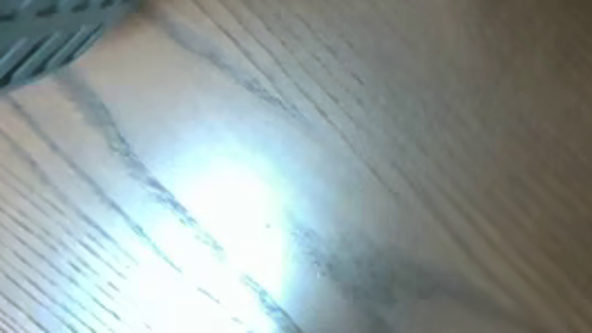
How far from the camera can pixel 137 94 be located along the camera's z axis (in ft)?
1.061

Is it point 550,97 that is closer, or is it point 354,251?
point 550,97

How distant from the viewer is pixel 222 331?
1.114ft

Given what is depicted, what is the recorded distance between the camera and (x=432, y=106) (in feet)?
1.001

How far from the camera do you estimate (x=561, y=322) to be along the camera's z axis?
1.033 ft

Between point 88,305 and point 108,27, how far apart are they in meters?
0.124

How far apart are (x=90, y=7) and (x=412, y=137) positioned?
5.45 inches

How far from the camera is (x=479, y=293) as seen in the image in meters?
0.318

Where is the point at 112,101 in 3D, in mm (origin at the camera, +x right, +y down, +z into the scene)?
(-76, -28, 326)

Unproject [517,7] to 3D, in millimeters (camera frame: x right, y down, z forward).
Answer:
(93, -67, 292)

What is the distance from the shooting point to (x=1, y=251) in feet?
1.138

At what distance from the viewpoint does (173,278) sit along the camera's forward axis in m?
0.338

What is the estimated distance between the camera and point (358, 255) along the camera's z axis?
1.060 feet

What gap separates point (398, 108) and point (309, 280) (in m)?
0.086

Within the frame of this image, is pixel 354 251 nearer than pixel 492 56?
No

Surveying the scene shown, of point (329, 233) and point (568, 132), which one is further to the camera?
point (329, 233)

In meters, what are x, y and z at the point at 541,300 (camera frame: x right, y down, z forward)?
(0.110, 0.060, 0.314)

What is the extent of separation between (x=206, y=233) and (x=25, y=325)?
9.3 centimetres

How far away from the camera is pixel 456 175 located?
309 millimetres

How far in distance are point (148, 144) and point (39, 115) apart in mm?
47
